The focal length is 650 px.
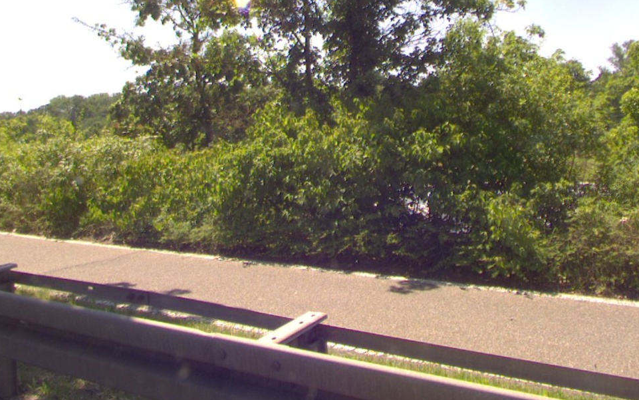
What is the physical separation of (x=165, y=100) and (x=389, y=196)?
9504 mm

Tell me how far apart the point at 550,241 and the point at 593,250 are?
1.26ft

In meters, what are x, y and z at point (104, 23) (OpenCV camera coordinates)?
(-5.46, -4.30, 16.01)

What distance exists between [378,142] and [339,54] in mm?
3365

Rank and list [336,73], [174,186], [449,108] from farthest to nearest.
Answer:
[336,73] > [174,186] > [449,108]

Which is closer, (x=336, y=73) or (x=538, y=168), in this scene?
(x=538, y=168)

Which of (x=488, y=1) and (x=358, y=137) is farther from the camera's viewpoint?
(x=488, y=1)

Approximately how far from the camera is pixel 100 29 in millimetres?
15993

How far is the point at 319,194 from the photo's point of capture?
6.68 metres

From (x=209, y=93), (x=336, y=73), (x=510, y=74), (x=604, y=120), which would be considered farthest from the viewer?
(x=209, y=93)

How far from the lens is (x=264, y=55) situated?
404 inches

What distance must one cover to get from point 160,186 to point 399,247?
13.3 feet

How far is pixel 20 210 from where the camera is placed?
9332 mm

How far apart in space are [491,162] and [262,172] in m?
2.47

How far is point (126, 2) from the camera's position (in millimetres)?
15654

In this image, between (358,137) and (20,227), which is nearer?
(358,137)

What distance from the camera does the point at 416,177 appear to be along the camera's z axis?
20.5 ft

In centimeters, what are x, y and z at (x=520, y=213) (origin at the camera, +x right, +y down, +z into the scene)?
(170, 10, 570)

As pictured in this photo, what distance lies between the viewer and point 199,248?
7.57m

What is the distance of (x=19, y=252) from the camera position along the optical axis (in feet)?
25.5

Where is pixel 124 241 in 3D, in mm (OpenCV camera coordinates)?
(-2451, 503, 8127)

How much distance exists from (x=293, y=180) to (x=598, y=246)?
299 cm

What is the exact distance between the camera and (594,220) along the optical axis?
18.4 ft
